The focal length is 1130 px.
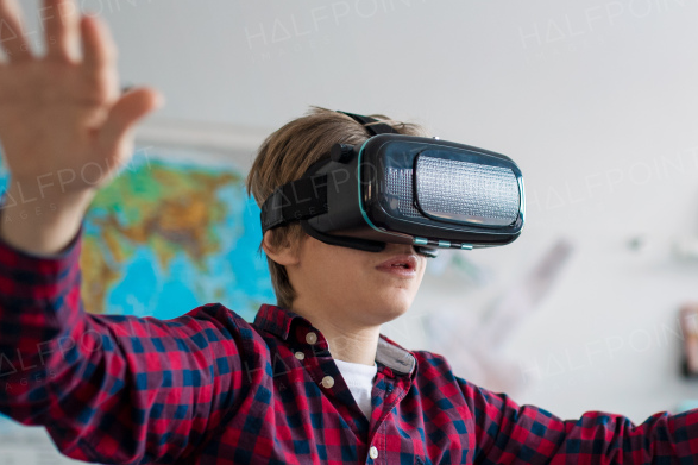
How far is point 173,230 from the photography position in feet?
11.4

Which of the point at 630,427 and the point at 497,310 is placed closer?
the point at 630,427

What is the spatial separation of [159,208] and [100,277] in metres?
0.27

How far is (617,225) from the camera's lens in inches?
156

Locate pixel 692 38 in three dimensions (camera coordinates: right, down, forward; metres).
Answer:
(1.31, -0.74, 4.22)

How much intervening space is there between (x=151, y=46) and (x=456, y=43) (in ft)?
3.36

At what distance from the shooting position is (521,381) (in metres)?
3.70

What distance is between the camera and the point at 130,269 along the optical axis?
11.2ft

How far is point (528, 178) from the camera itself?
3921 millimetres

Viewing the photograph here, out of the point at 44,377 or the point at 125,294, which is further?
the point at 125,294

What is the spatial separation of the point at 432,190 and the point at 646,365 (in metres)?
2.77

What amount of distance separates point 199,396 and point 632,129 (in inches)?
122

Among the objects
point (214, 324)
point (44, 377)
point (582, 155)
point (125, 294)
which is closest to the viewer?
point (44, 377)

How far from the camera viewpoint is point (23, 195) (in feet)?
2.89

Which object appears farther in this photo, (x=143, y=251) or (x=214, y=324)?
(x=143, y=251)

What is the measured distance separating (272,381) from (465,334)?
7.65 ft

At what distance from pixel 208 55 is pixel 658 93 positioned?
1.63m

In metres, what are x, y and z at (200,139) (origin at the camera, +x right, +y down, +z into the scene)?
(-0.44, -0.28, 3.55)

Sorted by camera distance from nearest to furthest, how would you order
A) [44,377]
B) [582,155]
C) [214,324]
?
[44,377] → [214,324] → [582,155]

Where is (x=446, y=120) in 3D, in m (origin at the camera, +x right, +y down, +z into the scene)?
(0.34, -0.38, 3.92)

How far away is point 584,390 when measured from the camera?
3790 millimetres

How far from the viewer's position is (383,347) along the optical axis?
1.58 m

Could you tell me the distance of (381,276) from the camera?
1.46m
